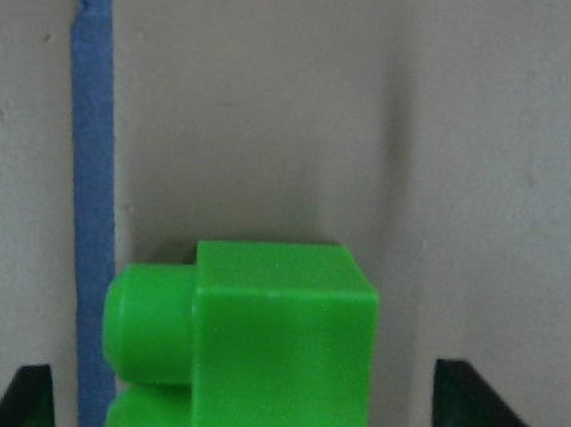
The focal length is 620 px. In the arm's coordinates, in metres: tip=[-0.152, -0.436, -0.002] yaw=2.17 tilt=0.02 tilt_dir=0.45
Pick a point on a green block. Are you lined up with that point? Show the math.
Green block: at (242, 349)
Where the gripper would land: (239, 376)
Error right in the picture: about 0.000 m
Error up in the picture: about 0.021 m
Picture right, in the arm's axes = (cos(yaw), sin(yaw)) = (cos(2.17), sin(2.17)) = (-0.564, 0.826)
Picture up, in the arm's axes = (-sin(yaw), cos(yaw)) = (-0.826, -0.564)
Move = error right * picture right + error up * picture up = 0.000 * (-0.564, 0.826) + 0.021 * (-0.826, -0.564) = (-0.017, -0.012) m
Target = tip + move = (-0.152, -0.436) + (-0.017, -0.012) = (-0.169, -0.448) m
Length of the move = sqrt((-0.017)^2 + (-0.012)^2) = 0.021 m
Lined up (within 0.02 m)? 0.021 >= 0.02, so no
